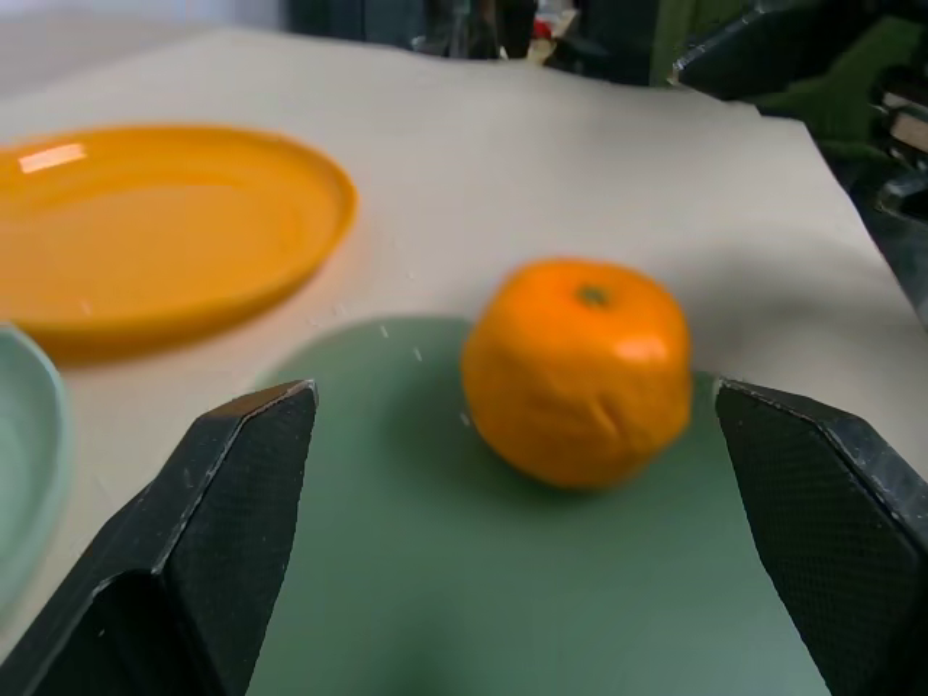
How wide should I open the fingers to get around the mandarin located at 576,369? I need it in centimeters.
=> 6.5
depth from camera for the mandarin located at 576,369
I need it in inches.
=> 5.9
